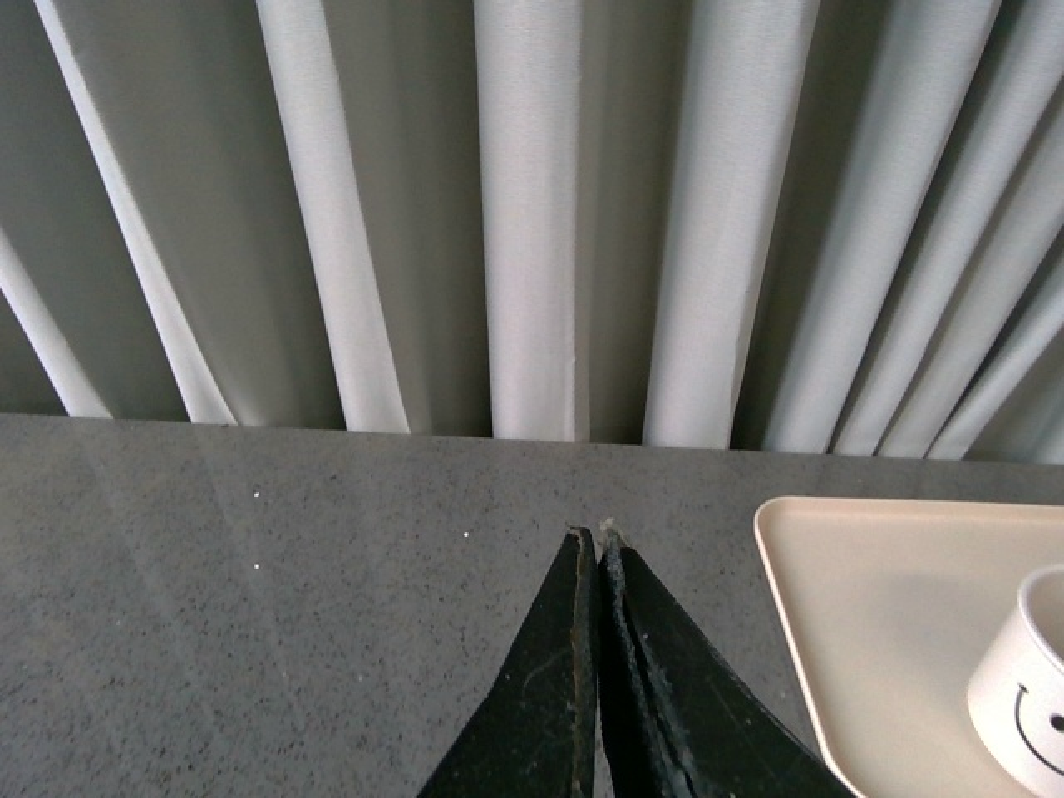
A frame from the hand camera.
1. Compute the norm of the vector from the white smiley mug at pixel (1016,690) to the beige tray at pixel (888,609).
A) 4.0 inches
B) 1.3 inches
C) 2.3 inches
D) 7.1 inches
A)
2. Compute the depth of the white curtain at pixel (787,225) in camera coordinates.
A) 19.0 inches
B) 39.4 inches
A)
